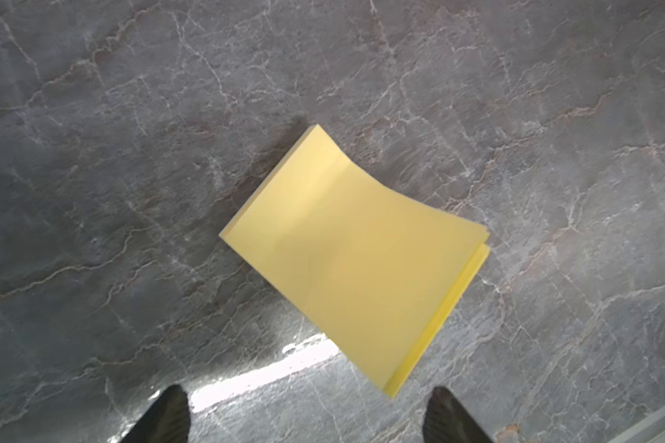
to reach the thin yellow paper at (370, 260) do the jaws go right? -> Yes.
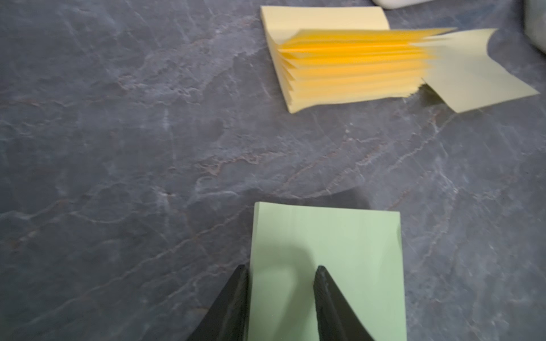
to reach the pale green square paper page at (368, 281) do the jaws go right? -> Yes.
